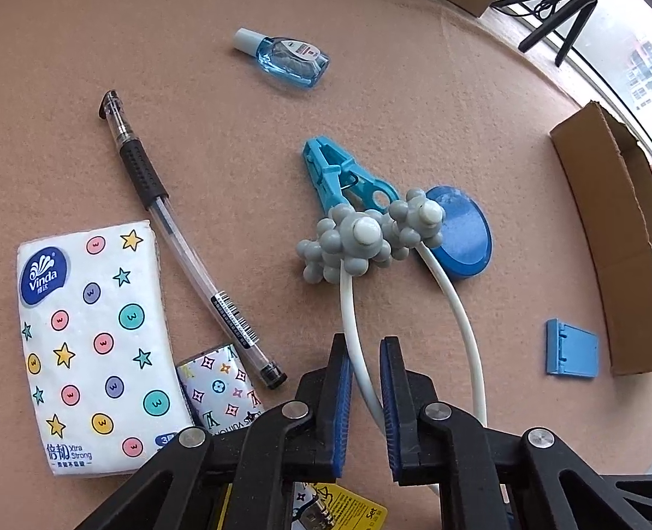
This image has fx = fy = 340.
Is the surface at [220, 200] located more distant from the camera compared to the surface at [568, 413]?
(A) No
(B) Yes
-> (A)
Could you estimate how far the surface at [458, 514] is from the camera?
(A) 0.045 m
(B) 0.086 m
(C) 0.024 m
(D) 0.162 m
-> (A)
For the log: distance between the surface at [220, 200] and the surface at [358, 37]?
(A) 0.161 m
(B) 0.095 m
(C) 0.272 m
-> (A)
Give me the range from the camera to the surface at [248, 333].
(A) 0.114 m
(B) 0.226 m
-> (A)
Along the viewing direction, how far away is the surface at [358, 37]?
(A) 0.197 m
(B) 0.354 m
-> (A)
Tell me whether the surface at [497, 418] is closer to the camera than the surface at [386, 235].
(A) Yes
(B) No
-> (B)
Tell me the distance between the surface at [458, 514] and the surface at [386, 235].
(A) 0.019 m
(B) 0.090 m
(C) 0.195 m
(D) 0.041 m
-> (B)
